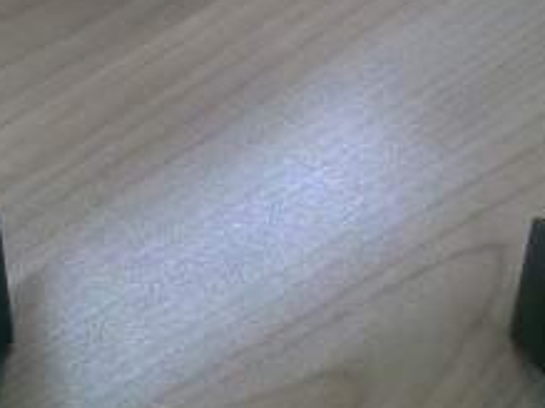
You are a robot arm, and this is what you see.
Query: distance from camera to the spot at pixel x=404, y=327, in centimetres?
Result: 12.0 cm
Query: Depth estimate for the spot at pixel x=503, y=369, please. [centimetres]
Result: 11.7 cm
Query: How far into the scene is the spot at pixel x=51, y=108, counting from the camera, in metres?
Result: 0.137 m
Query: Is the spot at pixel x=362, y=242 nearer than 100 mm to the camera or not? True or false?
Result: false
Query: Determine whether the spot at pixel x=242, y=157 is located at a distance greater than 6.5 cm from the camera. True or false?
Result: true
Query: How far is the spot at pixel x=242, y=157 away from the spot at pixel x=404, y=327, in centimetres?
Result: 5.5 cm
